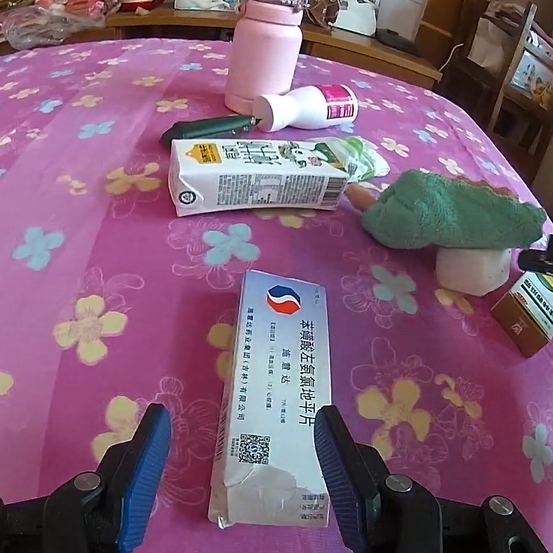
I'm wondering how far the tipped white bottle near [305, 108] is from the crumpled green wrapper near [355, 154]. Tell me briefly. Just about 0.079 m.
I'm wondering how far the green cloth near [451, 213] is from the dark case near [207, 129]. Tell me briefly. Just about 0.196 m.
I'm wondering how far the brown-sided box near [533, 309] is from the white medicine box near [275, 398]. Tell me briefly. Just about 0.209 m.
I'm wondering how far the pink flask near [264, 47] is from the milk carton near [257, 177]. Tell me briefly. Just about 0.179 m.
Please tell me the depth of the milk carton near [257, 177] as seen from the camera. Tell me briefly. Close to 0.215 m.
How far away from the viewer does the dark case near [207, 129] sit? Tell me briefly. 0.261 m from the camera.
